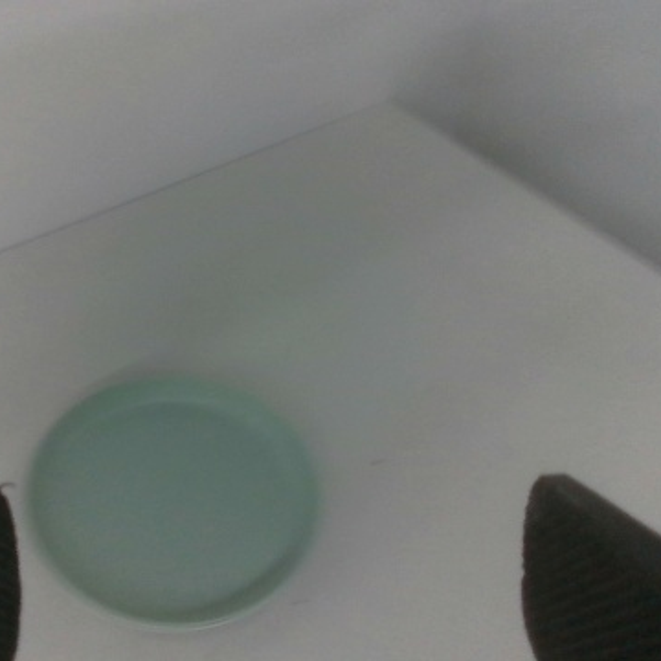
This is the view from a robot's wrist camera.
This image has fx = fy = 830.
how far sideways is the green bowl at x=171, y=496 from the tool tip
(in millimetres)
left: 52
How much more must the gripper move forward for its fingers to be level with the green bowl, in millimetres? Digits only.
376
